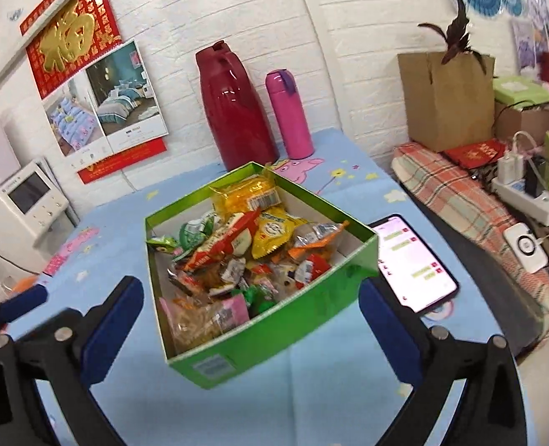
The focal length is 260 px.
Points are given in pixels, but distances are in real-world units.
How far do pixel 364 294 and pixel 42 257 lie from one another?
0.945 metres

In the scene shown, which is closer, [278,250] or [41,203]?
[278,250]

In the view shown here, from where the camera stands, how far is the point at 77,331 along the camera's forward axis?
0.196 feet

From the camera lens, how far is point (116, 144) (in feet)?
2.021

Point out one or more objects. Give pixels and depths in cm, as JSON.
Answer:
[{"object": "red thermos", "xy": [233, 109], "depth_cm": 49.7}, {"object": "phone", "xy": [412, 259], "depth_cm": 25.1}, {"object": "snack packets", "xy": [241, 249], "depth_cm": 27.1}, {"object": "green box", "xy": [294, 314], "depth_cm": 20.3}, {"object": "pink bottle", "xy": [287, 114], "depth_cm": 50.1}]

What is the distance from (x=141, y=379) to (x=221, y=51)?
58.0 cm

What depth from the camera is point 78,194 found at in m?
0.718

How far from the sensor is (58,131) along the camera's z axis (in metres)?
0.558

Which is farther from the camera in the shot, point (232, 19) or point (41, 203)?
point (41, 203)

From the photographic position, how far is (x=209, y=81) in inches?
18.82

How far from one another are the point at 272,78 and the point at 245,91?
6.3 centimetres

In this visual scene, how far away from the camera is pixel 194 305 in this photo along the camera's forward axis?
0.710 ft

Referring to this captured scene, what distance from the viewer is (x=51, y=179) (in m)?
0.654

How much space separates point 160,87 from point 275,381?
0.683 meters

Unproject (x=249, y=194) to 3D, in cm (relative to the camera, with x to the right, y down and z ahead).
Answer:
(-3.5, -3.9, 34.7)

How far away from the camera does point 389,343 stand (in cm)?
7.9

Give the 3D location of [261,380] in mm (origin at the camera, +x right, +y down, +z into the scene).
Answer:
(-9, 146, 205)

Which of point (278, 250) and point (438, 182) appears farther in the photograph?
point (438, 182)
